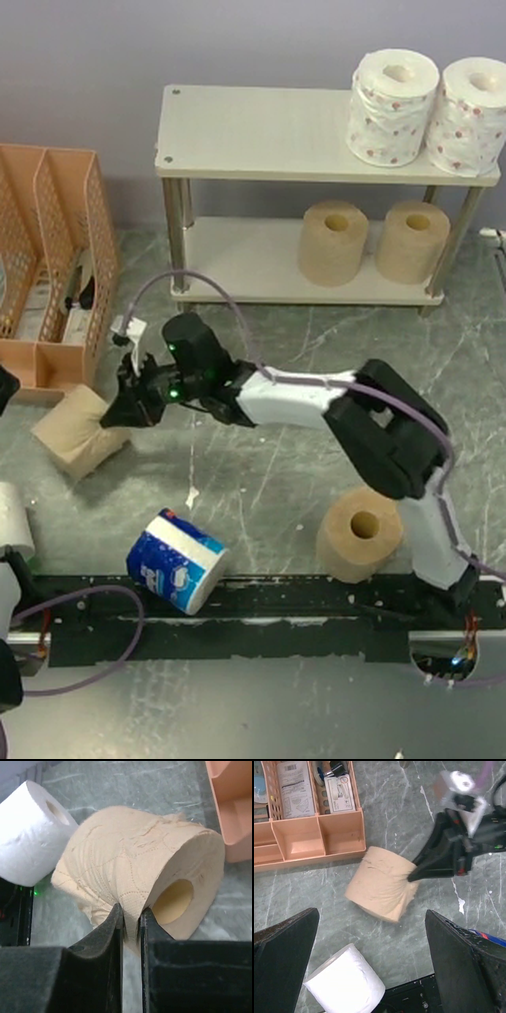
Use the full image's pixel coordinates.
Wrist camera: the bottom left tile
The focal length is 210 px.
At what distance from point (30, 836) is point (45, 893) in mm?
107

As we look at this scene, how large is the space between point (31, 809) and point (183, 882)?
0.647 feet

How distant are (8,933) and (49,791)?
10.84 inches

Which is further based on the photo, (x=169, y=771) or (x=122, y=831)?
(x=169, y=771)

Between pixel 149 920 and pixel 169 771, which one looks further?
pixel 169 771

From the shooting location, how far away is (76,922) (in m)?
0.289

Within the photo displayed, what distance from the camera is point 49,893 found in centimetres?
33.0

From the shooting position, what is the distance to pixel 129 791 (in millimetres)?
318

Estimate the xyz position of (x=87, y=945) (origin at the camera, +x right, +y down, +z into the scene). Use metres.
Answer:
(-0.015, 0.022, 0.080)

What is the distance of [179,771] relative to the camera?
0.936ft

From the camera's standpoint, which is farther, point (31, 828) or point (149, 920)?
point (31, 828)

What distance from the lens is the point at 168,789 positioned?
0.285 m

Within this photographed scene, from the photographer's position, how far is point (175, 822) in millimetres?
146

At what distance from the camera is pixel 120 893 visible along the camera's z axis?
5.22 inches

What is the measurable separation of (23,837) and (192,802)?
0.702 feet

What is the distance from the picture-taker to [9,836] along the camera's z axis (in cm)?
25.6

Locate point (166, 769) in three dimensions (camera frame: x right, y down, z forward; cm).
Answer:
(5.9, -17.4, 29.8)
